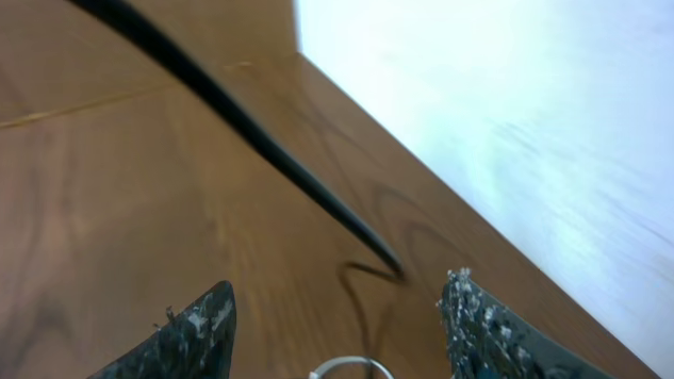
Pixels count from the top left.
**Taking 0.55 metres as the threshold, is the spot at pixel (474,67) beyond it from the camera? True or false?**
False

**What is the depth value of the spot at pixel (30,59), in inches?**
~25.8 inches

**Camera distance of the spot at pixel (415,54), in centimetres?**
~50.5 centimetres

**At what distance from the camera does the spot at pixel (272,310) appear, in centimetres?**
~41.6 centimetres

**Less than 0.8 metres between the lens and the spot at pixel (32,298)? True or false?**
True

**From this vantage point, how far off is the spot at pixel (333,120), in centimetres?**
~68.5 centimetres

